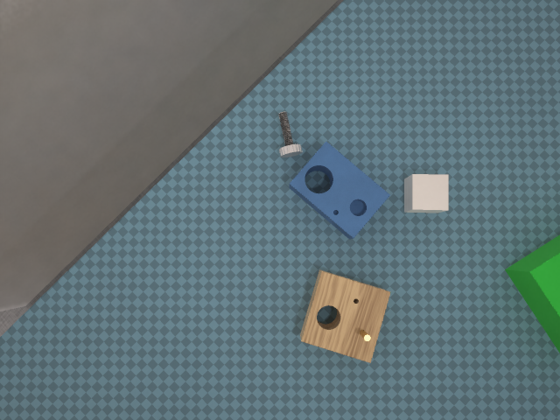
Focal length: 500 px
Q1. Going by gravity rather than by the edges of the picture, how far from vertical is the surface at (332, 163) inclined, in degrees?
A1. about 89 degrees

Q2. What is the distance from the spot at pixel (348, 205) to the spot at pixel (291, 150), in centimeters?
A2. about 8 centimeters

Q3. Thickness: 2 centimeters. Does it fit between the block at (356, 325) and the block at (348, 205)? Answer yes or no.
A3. yes

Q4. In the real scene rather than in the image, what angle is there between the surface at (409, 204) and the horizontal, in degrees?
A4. about 88 degrees

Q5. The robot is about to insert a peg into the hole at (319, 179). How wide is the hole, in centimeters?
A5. about 3 centimeters

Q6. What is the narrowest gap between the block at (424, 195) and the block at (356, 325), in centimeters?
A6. about 9 centimeters

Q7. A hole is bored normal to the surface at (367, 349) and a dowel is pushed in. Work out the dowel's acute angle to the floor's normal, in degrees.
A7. about 0 degrees

